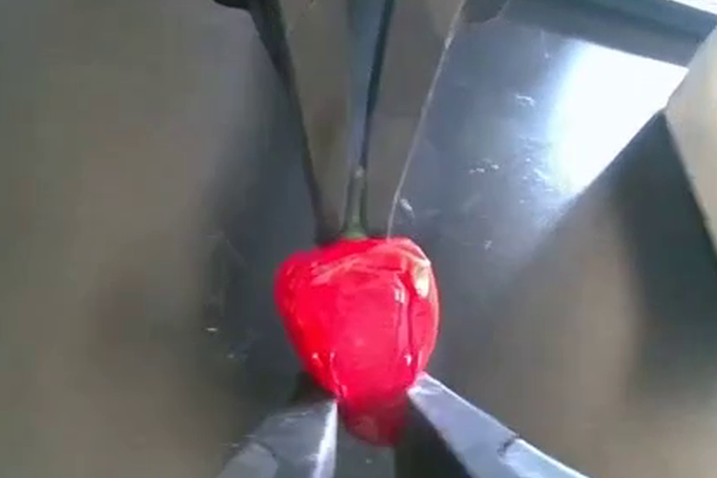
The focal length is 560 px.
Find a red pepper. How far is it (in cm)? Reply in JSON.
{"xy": [355, 294], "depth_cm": 9.6}
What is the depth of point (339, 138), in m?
0.103
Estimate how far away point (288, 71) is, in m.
0.103
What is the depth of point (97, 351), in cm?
19.5
